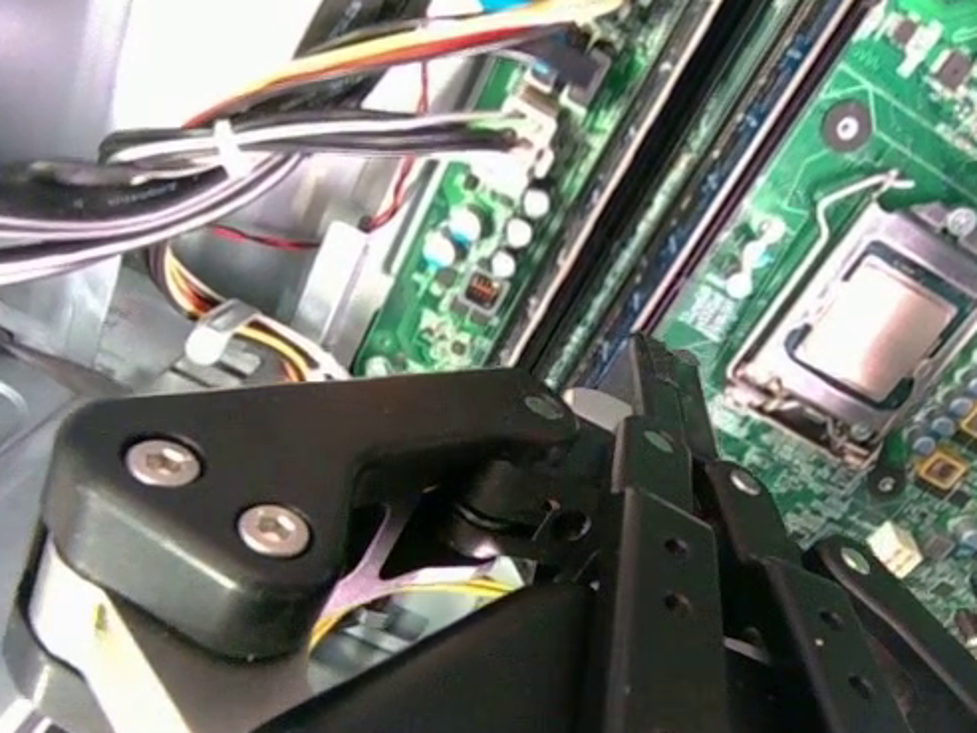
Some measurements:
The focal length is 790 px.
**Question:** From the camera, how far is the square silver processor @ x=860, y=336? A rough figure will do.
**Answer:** 21 centimeters

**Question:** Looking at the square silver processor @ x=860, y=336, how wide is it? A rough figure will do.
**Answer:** 7 centimeters

